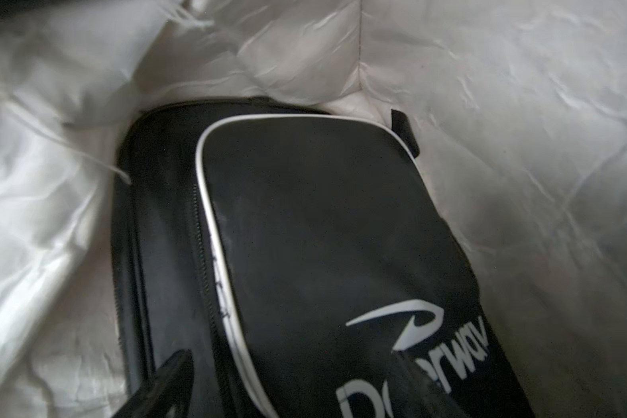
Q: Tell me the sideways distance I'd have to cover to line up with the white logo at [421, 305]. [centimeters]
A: right: 6.1 cm
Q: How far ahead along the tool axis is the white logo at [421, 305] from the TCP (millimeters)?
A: 37 mm
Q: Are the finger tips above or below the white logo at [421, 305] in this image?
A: below
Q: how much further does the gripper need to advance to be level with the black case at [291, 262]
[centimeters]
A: 3.5 cm
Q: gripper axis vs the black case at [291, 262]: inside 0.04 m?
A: yes
